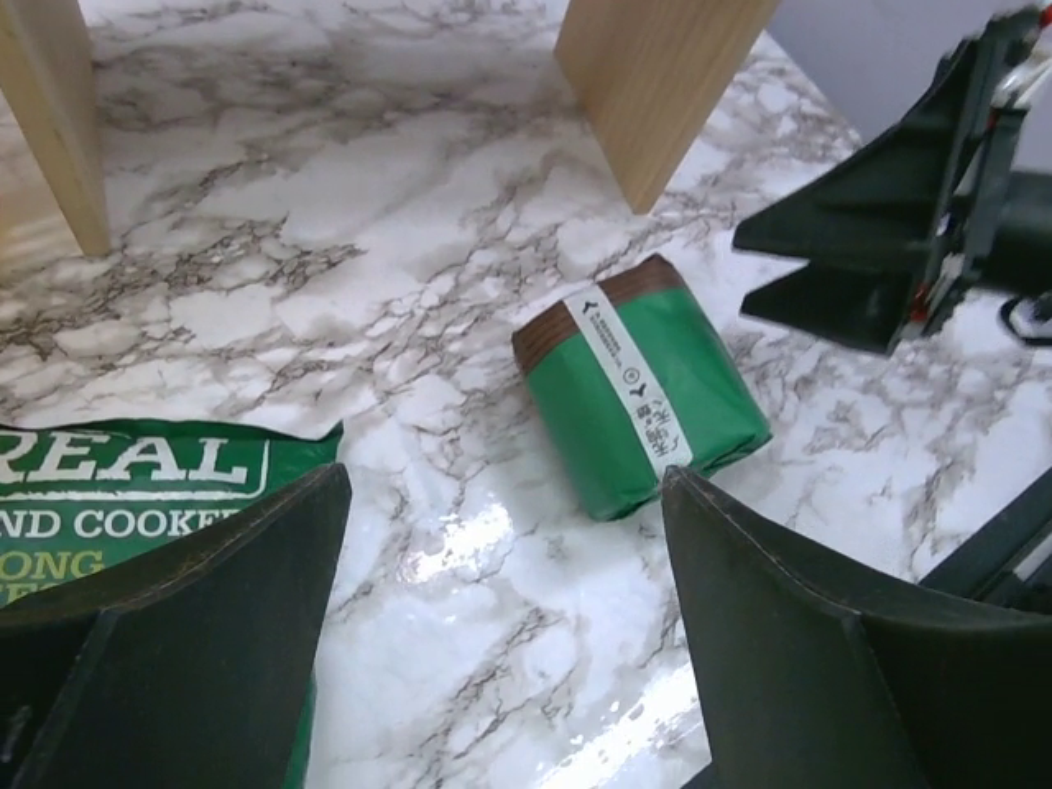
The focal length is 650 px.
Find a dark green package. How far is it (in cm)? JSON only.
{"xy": [636, 387], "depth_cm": 31.5}
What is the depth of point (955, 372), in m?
0.549
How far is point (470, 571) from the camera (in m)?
0.359
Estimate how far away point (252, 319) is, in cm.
39.1
